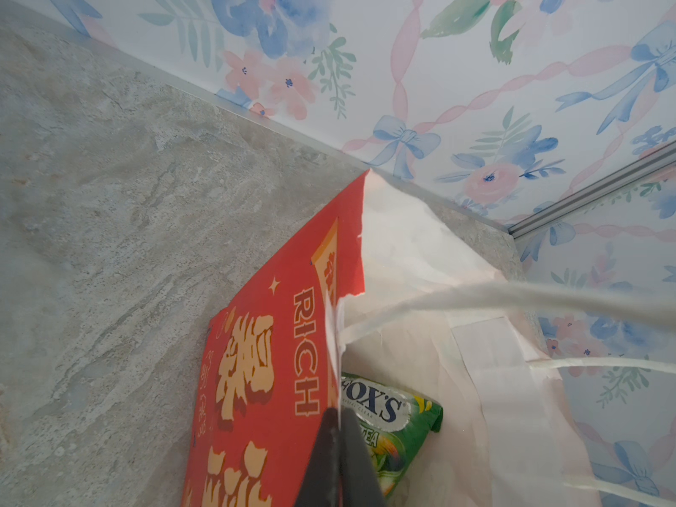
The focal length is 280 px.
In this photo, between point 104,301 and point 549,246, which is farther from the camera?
point 549,246

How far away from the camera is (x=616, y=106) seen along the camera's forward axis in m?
0.524

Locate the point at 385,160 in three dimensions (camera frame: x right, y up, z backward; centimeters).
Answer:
(10.1, 18.5, -61.0)

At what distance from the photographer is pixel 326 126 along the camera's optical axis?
53.4 centimetres

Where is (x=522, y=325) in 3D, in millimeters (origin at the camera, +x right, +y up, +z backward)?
(134, -49, -202)

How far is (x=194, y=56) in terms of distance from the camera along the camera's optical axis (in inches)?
16.65

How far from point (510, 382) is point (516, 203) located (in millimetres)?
701

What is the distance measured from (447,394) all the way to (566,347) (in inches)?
27.18

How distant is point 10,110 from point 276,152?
0.290m

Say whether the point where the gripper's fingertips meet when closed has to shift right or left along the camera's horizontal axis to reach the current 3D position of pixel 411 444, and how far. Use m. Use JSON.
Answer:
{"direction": "right", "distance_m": 0.056}

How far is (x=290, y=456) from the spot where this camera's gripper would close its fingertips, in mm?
20

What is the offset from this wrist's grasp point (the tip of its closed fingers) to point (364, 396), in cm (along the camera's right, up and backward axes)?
(2.2, -6.5, -15.3)

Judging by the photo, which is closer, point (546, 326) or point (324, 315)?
point (324, 315)

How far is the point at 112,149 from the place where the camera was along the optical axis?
33.9cm

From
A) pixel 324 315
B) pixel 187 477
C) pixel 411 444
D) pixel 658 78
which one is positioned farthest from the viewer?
pixel 658 78

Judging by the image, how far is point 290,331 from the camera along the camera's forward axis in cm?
11.7

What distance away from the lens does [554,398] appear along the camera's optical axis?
0.187m

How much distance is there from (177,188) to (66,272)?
139 mm

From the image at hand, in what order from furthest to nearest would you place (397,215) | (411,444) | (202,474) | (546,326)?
(546,326) → (411,444) → (202,474) → (397,215)

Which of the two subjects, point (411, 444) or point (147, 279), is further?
point (147, 279)

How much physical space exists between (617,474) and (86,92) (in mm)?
1112

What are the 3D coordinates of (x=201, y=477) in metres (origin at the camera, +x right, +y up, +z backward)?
(-0.087, -0.133, -0.178)

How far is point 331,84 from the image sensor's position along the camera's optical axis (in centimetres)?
46.8

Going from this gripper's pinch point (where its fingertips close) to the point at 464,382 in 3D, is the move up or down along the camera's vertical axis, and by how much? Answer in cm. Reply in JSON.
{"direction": "down", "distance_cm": 3.9}

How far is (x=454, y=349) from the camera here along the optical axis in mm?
216

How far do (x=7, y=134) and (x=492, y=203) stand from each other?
0.881 m

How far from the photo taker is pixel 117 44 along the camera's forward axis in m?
0.405
